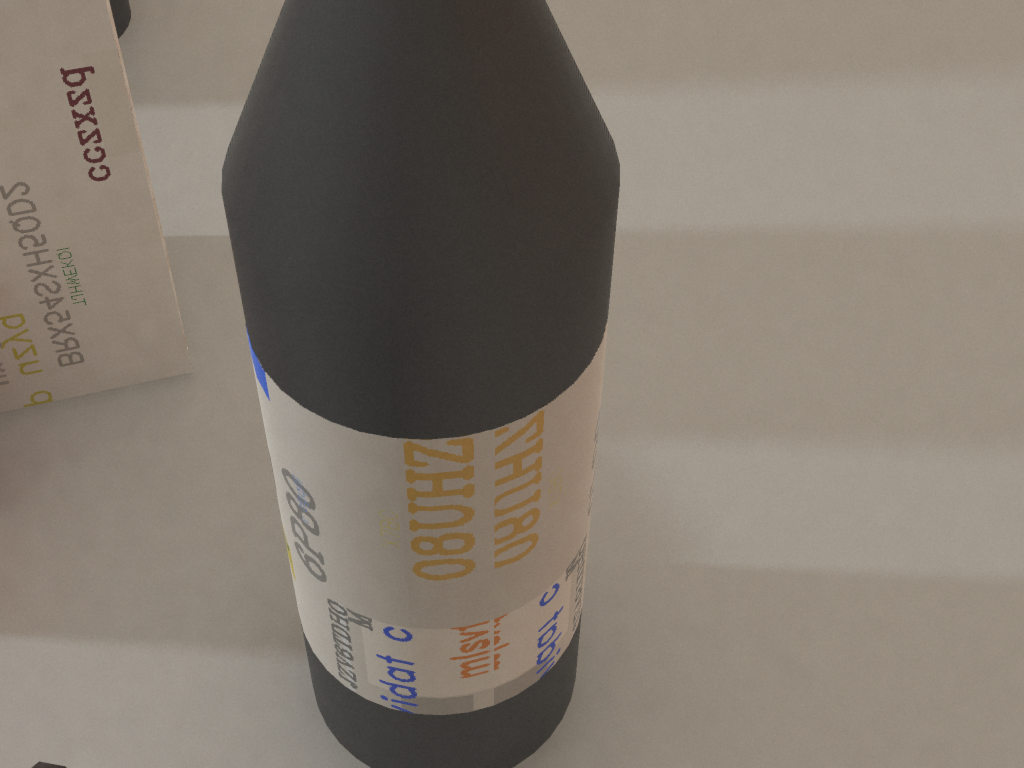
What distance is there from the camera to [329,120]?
0.242m

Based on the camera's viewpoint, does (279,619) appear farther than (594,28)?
No

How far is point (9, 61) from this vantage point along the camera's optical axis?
38.3 cm

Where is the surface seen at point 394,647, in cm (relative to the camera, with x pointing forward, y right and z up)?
(34.1, -2.8, -6.2)

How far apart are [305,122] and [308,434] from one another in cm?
7.2

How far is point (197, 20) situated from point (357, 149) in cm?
41.1

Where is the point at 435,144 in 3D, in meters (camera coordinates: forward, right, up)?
(0.240, -0.013, 0.040)

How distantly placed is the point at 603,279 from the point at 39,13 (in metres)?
0.185

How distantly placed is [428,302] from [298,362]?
0.036 metres

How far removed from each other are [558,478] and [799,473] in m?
0.176

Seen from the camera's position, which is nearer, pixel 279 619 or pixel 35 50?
pixel 35 50

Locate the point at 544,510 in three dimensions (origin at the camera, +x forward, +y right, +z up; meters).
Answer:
(0.314, 0.007, -0.027)

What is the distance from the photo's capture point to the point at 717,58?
1.993 ft

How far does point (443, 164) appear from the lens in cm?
24.2

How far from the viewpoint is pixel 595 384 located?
0.305 m

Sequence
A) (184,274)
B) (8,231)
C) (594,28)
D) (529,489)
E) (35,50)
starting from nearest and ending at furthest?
(529,489)
(35,50)
(8,231)
(184,274)
(594,28)

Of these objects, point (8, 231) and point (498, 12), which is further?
point (8, 231)

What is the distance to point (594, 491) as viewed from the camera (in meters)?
0.459

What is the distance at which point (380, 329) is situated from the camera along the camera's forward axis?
25.7 cm

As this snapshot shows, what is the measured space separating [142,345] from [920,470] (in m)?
0.255

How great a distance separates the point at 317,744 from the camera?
40.1 cm

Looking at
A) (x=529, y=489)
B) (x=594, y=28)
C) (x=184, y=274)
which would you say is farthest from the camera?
(x=594, y=28)

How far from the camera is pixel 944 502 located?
0.458 meters
